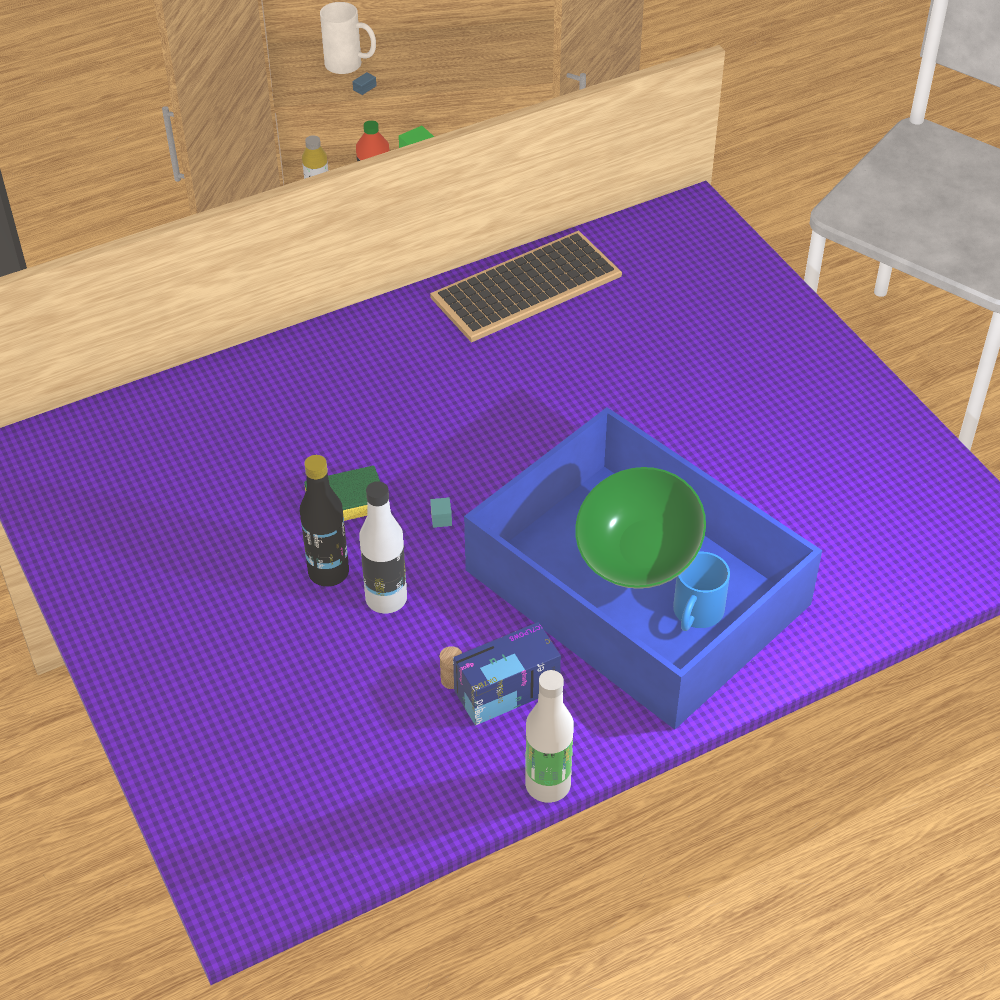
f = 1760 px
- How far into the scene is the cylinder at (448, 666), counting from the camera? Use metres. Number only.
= 2.38
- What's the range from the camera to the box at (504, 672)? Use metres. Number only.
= 2.34
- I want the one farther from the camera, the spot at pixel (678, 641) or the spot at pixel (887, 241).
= spot at pixel (887, 241)
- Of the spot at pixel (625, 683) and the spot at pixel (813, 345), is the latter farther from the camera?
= Yes.
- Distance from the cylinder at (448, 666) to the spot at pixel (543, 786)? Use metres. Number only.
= 0.22
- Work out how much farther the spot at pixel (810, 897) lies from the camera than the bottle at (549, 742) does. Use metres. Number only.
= 0.69
